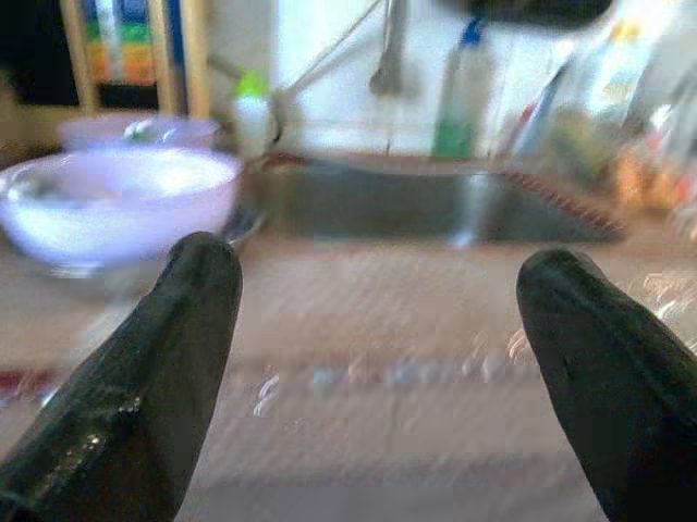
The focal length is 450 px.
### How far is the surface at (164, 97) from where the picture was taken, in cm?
51.0 cm

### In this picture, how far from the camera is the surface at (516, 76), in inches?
29.2 in

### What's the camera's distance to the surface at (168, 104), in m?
0.514 m

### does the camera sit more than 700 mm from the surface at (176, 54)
nope

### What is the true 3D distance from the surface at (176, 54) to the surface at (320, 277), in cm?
35.2 cm

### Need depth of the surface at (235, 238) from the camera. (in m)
0.298 m

